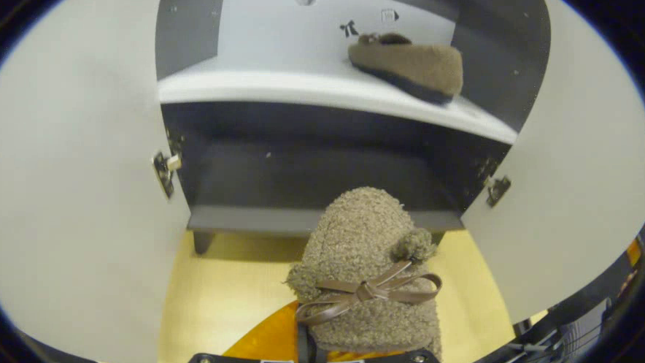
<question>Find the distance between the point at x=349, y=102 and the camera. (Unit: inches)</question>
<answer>8.2</answer>
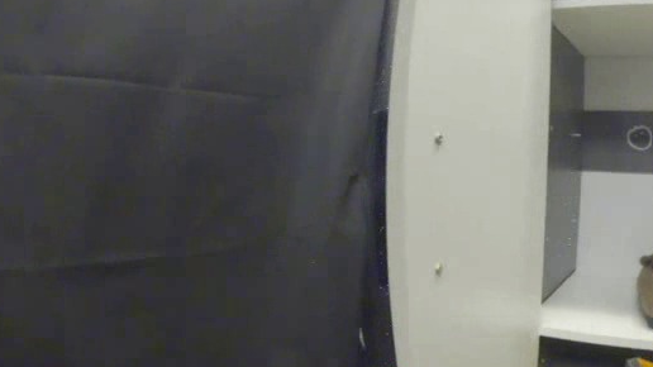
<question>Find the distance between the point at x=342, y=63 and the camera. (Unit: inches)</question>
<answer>46.9</answer>
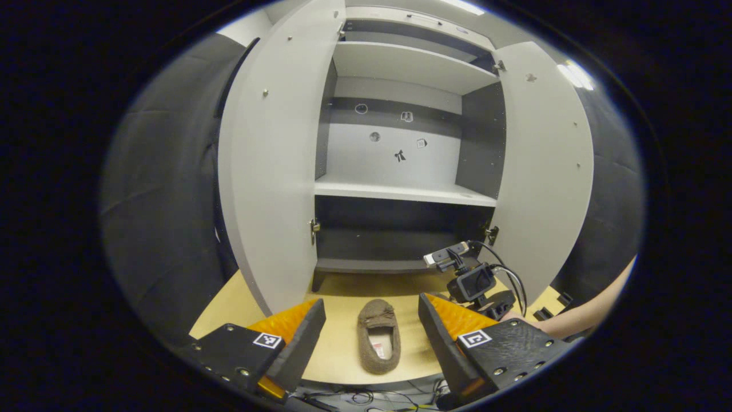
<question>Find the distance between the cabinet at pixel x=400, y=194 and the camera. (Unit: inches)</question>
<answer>14.5</answer>
